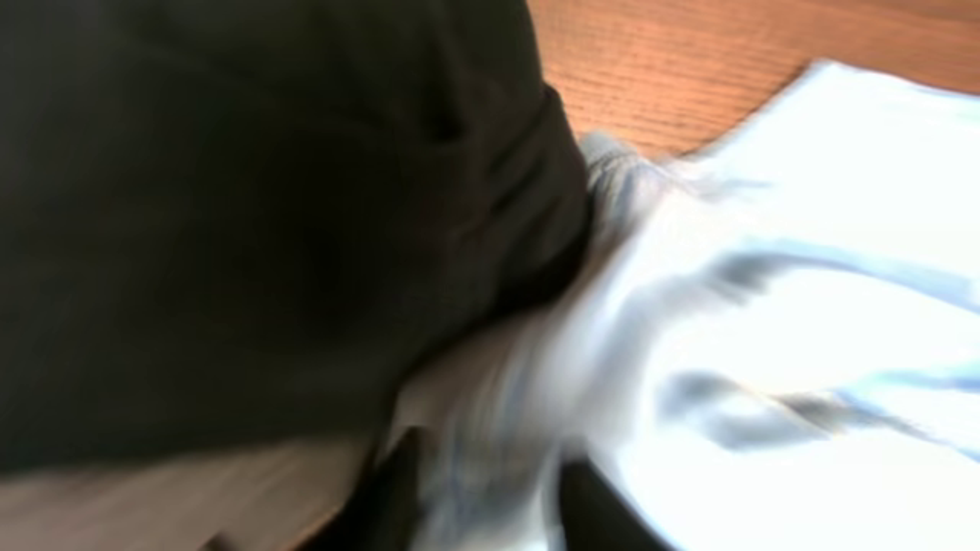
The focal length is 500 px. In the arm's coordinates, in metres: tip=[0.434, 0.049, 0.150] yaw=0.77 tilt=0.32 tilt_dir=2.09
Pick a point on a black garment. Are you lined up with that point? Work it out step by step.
Black garment: at (294, 170)
Spot straight below the gripper: (474, 372)
Gap right in the image ≈ -0.040 m
Gap up in the image ≈ 0.054 m
Image right, in the arm's axes = (cos(yaw), sin(yaw)) = (cos(0.77), sin(0.77)) = (0.718, 0.696)
Image up, in the arm's axes = (-sin(yaw), cos(yaw)) = (-0.696, 0.718)
Move = gap right × image right + gap up × image up = -0.040 × (0.718, 0.696) + 0.054 × (-0.696, 0.718) = (-0.066, 0.011) m
Target = tip + move = (0.434, 0.049) + (-0.066, 0.011) = (0.368, 0.060) m
Distance to move = √((-0.066)² + 0.011²) = 0.067 m
Lined up (within 0.02 m)? 0.067 ≥ 0.02, so no
